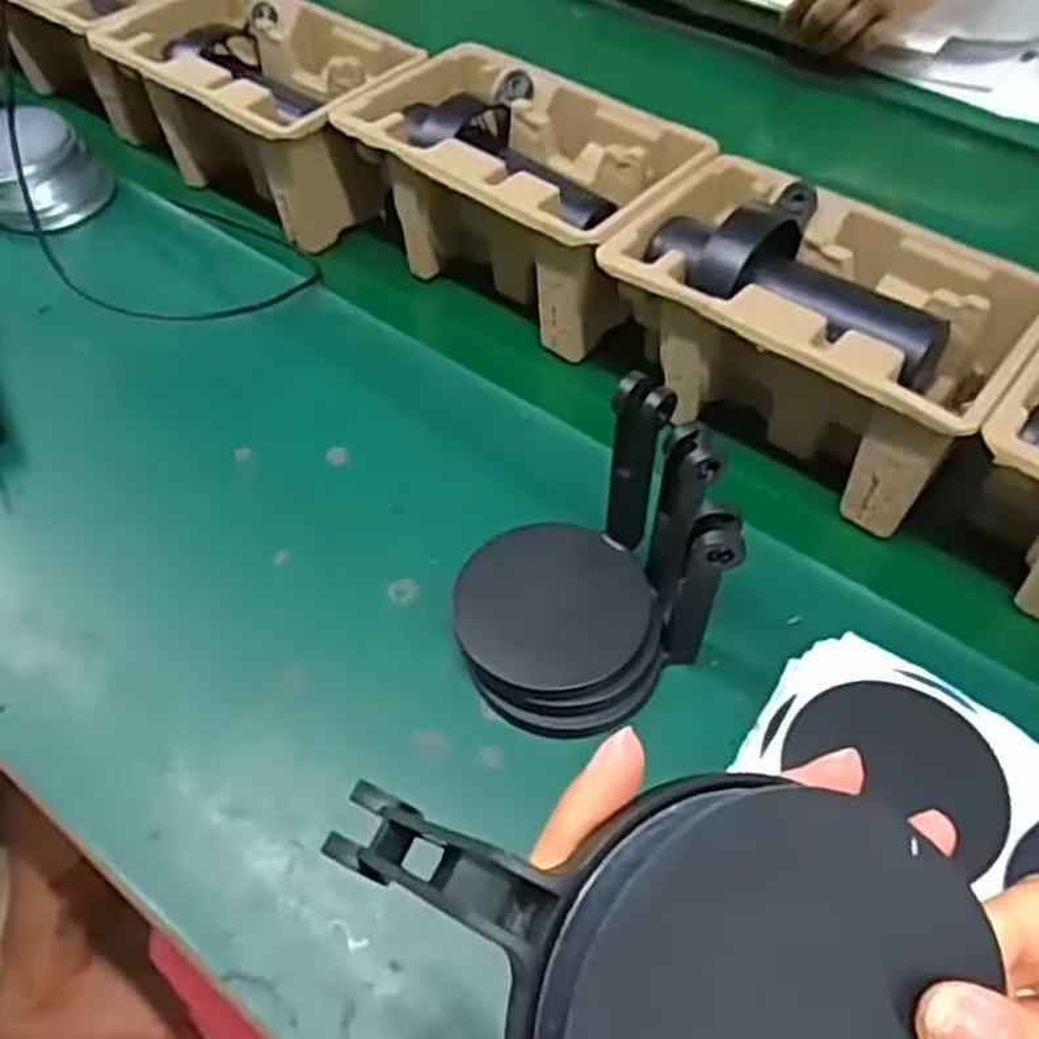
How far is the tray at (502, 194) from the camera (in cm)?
63.9
